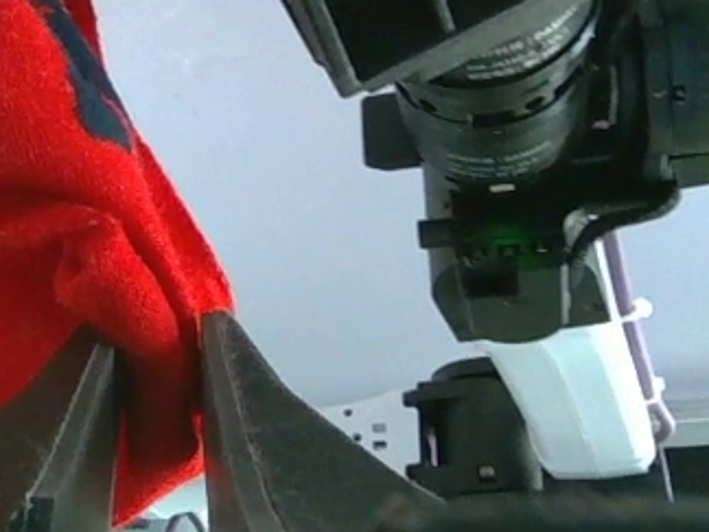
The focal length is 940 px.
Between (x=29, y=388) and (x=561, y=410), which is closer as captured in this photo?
(x=29, y=388)

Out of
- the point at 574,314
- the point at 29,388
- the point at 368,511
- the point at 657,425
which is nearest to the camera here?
the point at 368,511

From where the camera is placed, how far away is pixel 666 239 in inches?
33.64

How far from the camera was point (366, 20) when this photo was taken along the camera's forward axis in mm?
186

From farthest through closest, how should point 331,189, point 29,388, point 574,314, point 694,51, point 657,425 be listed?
point 331,189 → point 657,425 → point 574,314 → point 694,51 → point 29,388

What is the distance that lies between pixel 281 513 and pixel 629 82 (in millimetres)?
240

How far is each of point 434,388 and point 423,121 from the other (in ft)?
1.03

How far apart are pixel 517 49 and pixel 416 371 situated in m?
0.77

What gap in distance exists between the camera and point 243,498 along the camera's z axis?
74 mm

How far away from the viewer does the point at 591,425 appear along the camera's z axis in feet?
1.59

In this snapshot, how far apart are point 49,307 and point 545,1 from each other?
11.6 cm

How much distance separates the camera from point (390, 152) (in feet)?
1.09

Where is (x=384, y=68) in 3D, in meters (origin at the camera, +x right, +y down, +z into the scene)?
(0.005, -0.039, 0.190)

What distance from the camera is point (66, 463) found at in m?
0.08

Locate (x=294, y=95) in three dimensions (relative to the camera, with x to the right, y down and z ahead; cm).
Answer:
(-5.5, -15.2, 83.7)

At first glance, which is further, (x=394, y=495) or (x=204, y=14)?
(x=204, y=14)

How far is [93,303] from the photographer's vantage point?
124 millimetres

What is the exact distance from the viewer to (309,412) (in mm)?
98

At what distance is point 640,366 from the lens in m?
0.47

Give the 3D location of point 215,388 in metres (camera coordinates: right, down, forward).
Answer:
(-0.015, 0.013, 0.103)

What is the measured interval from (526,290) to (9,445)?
0.26 meters

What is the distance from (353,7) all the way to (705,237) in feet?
2.38

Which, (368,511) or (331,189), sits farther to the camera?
(331,189)
